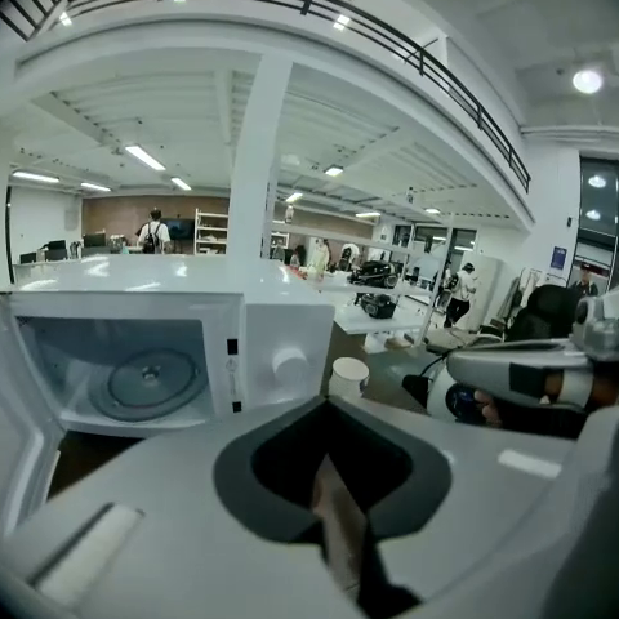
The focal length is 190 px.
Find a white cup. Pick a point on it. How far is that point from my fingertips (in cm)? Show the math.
Where the fingertips would meet: pixel (339, 395), depth ≈ 11.0 cm
White cup: pixel (350, 373), depth ≈ 34.1 cm
Forward = object depth − fingertip depth = 34.1 − 11.0 = 23.1 cm
Right of the fingertips ≈ 3.6 cm
Down from the fingertips ≈ 6.9 cm
Distance = √(forward² + right² + down²) = √(23.1² + 3.6² + 6.9²) = 24.4 cm
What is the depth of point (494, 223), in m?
3.481
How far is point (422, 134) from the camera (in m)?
1.348
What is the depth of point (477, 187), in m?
2.412
